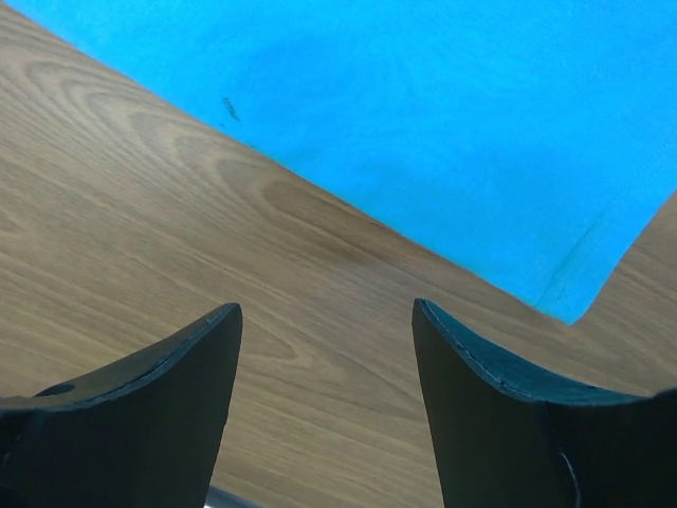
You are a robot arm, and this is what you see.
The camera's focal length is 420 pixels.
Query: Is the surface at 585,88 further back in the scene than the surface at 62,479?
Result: Yes.
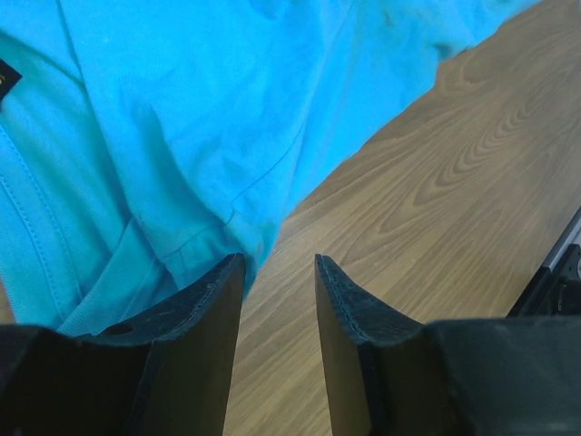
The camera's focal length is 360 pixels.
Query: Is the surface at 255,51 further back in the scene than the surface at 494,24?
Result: No.
